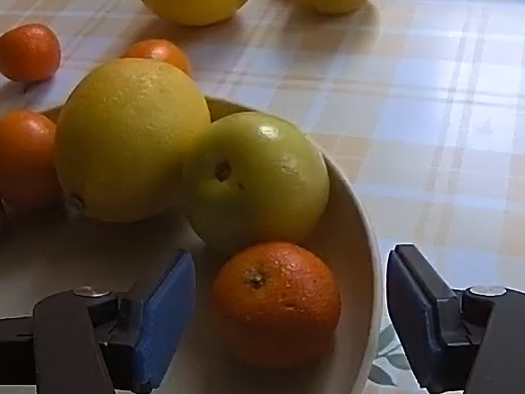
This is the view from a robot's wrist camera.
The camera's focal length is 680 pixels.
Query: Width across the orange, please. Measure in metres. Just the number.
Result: 0.036
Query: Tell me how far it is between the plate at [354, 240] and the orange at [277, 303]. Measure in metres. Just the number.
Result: 0.033
